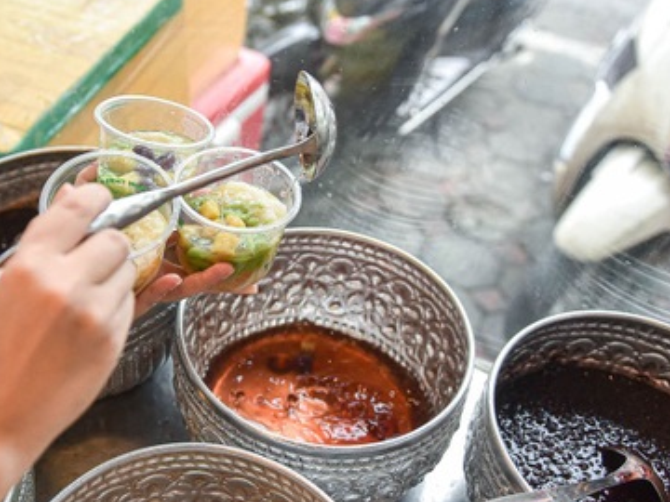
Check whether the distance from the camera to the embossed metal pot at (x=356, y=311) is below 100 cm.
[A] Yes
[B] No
A

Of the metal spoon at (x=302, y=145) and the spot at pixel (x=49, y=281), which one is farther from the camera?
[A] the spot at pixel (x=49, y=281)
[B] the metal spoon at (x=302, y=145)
B

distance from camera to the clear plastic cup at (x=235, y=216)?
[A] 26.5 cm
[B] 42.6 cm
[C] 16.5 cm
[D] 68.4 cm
D

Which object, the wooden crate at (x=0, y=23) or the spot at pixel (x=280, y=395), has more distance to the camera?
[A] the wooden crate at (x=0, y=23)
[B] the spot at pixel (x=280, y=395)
A

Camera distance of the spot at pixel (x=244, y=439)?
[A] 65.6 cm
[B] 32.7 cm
A

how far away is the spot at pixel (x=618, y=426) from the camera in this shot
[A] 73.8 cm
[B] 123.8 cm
A

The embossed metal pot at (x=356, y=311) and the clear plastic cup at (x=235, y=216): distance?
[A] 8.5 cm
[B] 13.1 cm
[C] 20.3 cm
C

